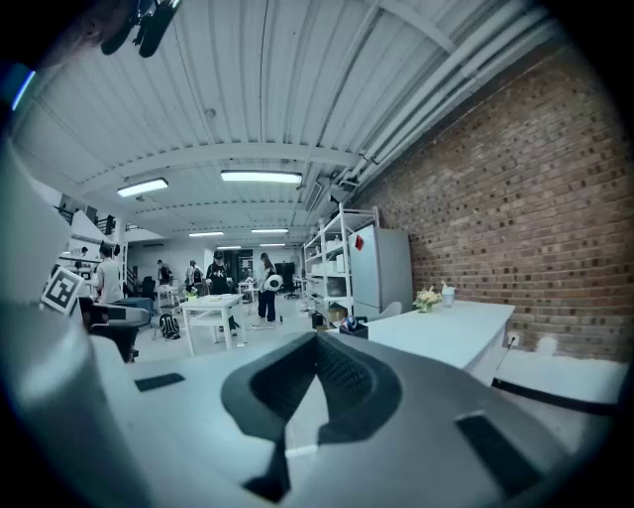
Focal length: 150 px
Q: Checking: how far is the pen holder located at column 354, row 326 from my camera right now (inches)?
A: approximately 23.1 inches
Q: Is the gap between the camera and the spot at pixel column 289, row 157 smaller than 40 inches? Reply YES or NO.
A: NO
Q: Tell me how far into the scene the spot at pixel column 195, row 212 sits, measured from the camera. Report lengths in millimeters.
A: approximately 3301 millimeters
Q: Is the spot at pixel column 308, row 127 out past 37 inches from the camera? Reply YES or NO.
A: YES
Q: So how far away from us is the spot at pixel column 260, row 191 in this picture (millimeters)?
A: approximately 3155 millimeters
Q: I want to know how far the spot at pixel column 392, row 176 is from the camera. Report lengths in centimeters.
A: approximately 189.1 centimeters
